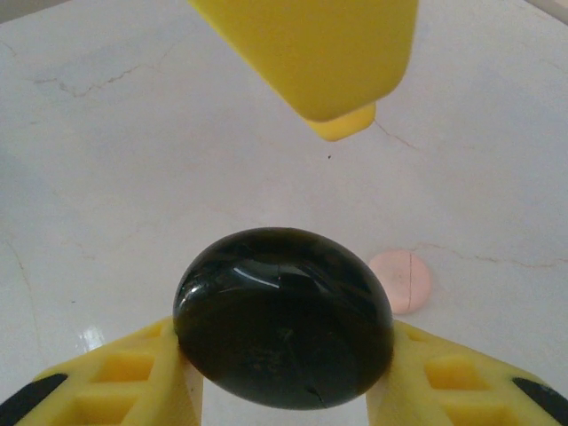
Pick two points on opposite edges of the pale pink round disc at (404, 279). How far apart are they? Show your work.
Real size ~ 4.6 cm
Edge pixels: (390, 251), (419, 307)
Size in pixels = sqrt((419 - 390)**2 + (307 - 251)**2) = 63 px
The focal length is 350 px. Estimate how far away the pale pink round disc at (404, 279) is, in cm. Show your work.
Distance from the camera = focal length * real size / size in pixels = 350 * 4.6 / 63 = 25.6 cm
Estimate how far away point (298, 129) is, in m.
0.358
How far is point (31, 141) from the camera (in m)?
0.366
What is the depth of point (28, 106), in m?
0.393
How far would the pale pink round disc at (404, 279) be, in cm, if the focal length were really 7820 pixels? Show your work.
Distance from the camera = focal length * real size / size in pixels = 7820 * 4.6 / 63 = 571.0 cm
